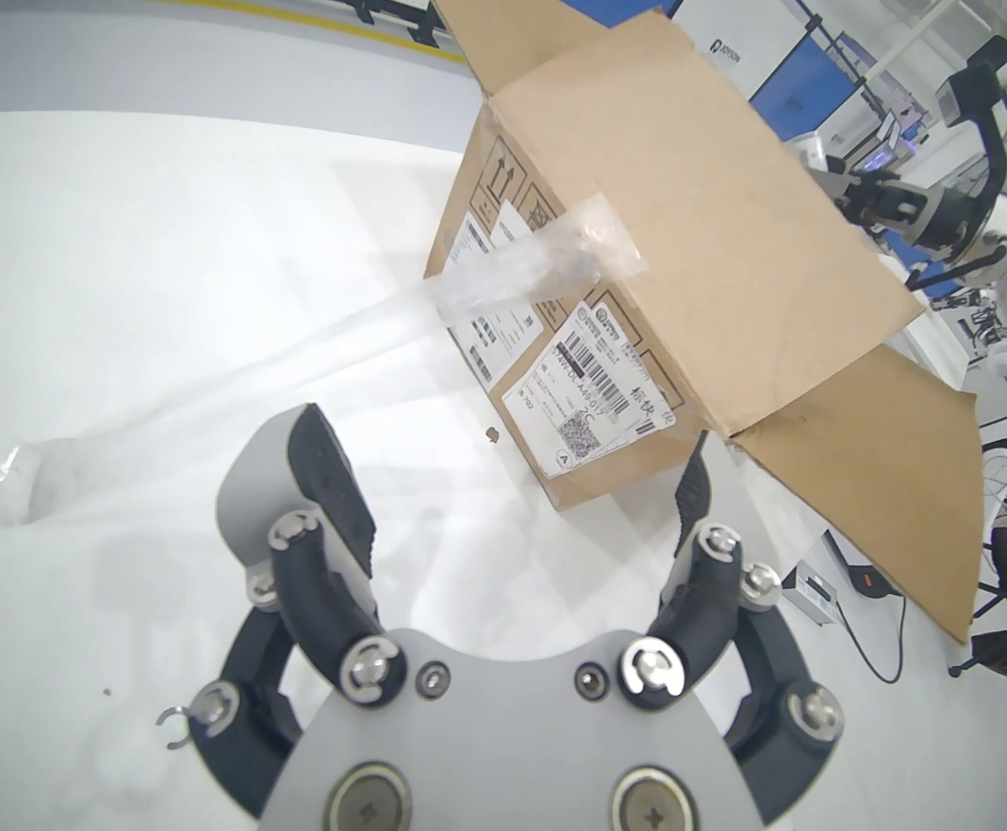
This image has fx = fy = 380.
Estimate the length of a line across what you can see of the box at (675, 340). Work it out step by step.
Physical span ~ 23.8 cm
Opposite edges: (528, 460), (835, 210)
Apparent span = sqrt((835 - 528)**2 + (460 - 210)**2) = 396 px
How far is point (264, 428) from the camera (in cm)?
9.5
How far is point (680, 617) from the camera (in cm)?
6.9
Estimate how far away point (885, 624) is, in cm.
152.4
